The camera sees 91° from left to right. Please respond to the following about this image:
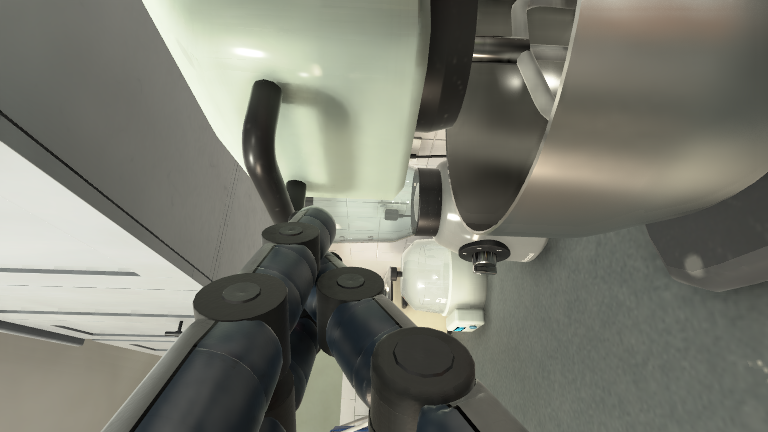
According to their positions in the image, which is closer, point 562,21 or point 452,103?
point 452,103

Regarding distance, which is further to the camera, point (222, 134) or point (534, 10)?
point (534, 10)

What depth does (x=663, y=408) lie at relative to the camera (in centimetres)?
31.4

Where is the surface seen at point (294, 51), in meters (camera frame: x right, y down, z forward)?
(-0.030, -0.055, 0.127)

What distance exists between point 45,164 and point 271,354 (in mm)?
408

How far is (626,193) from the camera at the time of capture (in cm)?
14.5

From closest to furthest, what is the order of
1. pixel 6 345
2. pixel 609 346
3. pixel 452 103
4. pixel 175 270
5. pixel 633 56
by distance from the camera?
pixel 633 56 < pixel 452 103 < pixel 609 346 < pixel 175 270 < pixel 6 345

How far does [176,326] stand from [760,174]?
4.034 feet

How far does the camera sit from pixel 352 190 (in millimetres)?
205

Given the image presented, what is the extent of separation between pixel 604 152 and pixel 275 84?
4.64 inches

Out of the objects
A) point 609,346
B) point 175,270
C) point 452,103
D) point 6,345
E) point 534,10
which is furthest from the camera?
point 6,345

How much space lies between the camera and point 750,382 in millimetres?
244

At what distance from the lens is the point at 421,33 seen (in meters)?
0.127

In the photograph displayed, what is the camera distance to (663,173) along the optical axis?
0.138 meters

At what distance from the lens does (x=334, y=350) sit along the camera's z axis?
0.091 metres

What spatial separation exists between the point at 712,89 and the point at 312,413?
2.927 meters

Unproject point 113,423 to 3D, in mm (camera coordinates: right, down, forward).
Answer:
(-34, 26, 47)

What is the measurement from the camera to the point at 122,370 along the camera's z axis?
77.82 inches

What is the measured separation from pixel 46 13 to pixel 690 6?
0.470 meters

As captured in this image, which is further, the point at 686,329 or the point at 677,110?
the point at 686,329

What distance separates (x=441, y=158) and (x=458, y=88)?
71.8 centimetres

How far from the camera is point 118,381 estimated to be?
76.68 inches

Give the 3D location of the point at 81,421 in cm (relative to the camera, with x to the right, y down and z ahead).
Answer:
(-135.7, 92.2, 170.1)
